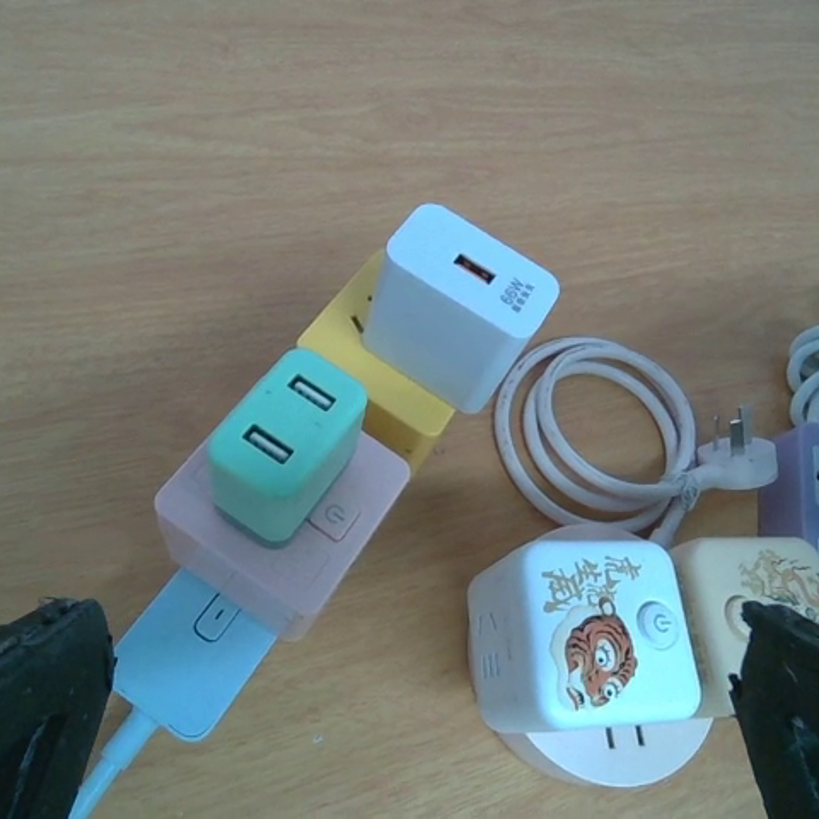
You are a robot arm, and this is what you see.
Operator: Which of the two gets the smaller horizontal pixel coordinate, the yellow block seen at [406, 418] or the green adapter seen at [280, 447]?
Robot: The green adapter
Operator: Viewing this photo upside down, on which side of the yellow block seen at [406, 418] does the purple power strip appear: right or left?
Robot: Left
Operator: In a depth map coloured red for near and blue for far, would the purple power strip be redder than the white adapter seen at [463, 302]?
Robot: No
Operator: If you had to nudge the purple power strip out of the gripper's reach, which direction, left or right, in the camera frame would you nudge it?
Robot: Right
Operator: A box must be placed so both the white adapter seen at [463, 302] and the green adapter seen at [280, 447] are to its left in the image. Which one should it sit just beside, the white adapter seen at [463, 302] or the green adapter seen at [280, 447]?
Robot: The white adapter
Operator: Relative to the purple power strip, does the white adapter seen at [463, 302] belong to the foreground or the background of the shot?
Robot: The foreground
